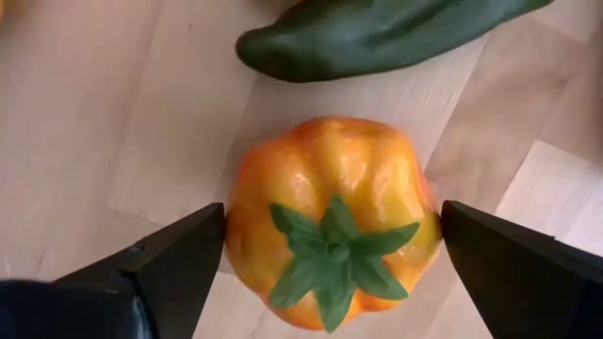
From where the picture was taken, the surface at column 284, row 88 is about 14.0 cm away.
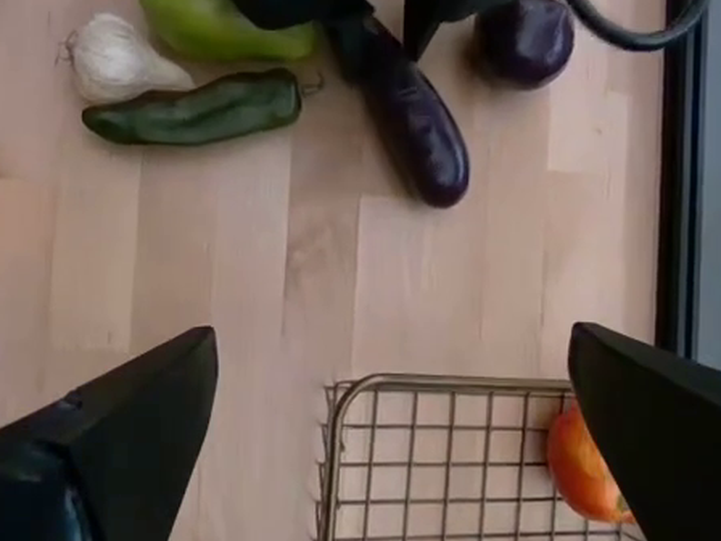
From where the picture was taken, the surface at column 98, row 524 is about 6.5 cm away.
